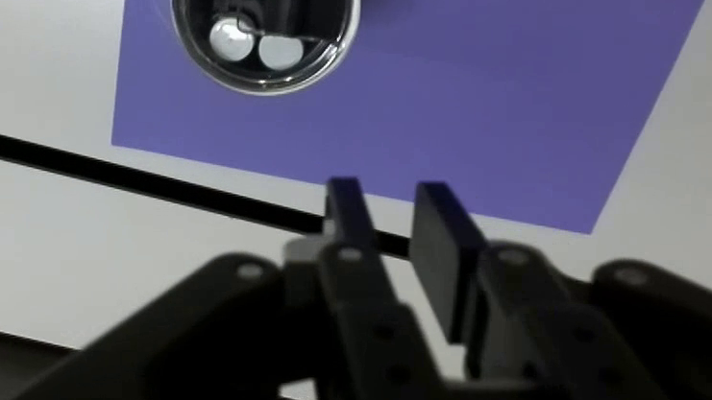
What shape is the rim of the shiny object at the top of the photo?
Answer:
Round
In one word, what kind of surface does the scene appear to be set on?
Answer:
Table
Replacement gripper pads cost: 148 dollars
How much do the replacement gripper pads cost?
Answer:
148 dollars
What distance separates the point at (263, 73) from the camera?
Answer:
Roughly 33.4 cm.
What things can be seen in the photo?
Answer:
Purple sheet, round shiny-rimmed container, two whitish discs, black gripper
